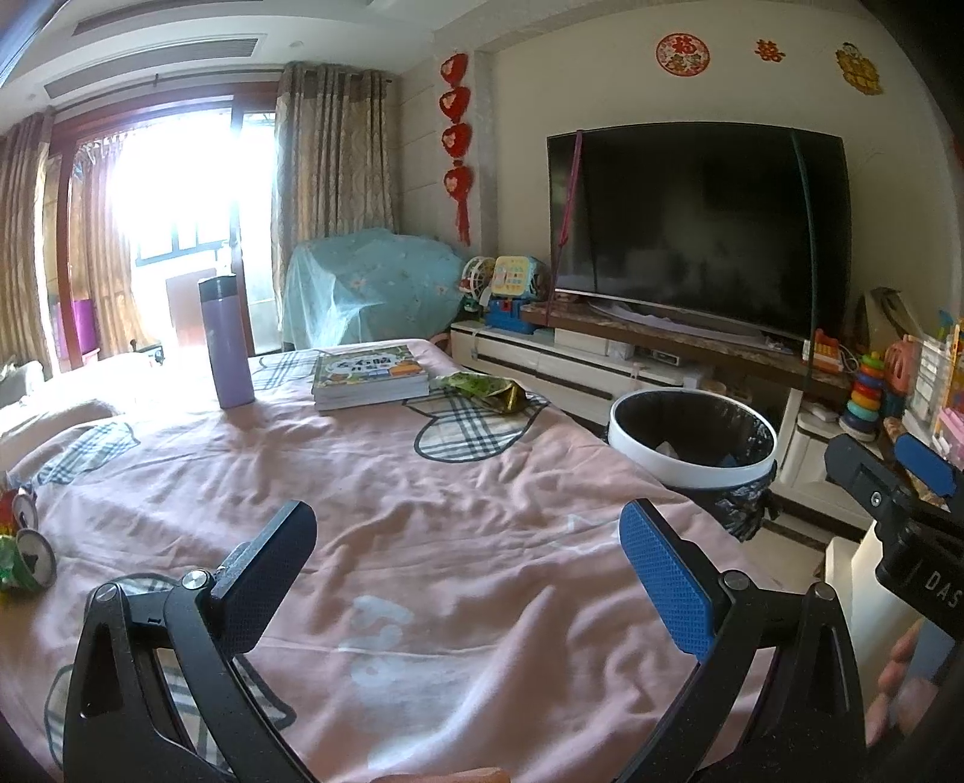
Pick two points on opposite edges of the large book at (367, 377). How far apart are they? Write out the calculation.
Actual size ≈ 15.9 cm
Endpoints: (313, 382), (426, 372)
Size in the image = √((426 - 313)² + (382 - 372)²) = 113 px
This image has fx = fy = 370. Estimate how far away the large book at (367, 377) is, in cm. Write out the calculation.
Distance = focal length · actual size / size in the image = 370 · 15.9 / 113 = 52.1 cm
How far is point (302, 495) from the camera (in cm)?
30.4
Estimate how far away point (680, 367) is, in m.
1.14
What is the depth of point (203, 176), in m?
2.50
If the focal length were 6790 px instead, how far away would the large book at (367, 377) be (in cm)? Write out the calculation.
Distance = focal length · actual size / size in the image = 6790 · 15.9 / 113 = 955.4 cm
